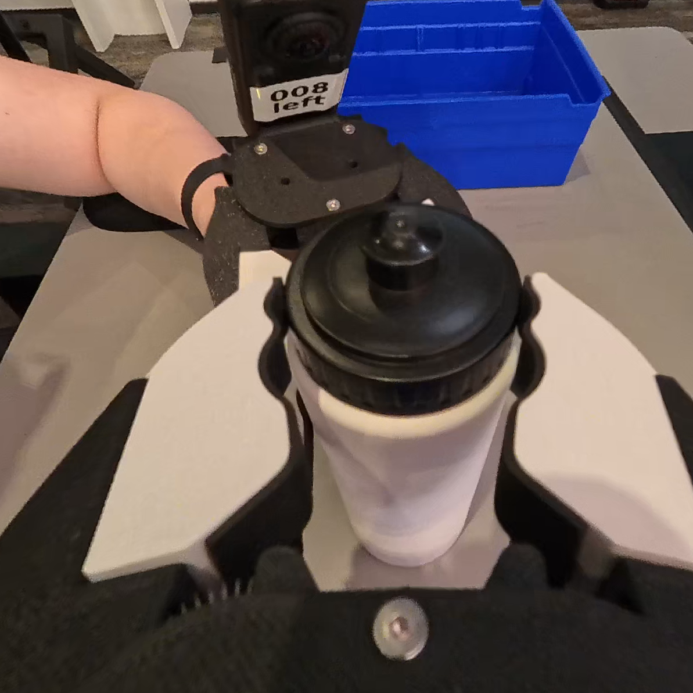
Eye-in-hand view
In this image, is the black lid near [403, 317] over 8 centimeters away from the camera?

yes

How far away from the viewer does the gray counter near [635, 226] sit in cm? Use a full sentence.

Along the camera's viewing axis, the gray counter near [635, 226] is 39.1 centimeters out.

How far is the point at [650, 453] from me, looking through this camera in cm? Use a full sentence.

Looking through the camera, the point at [650, 453] is about 7.1 centimeters away.

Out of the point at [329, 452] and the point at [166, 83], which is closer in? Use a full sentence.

Of the point at [329, 452] and the point at [166, 83], the lower depth value goes to the point at [329, 452].

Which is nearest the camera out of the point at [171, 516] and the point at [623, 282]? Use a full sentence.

Between the point at [171, 516] and the point at [623, 282], the lens is nearest to the point at [171, 516].

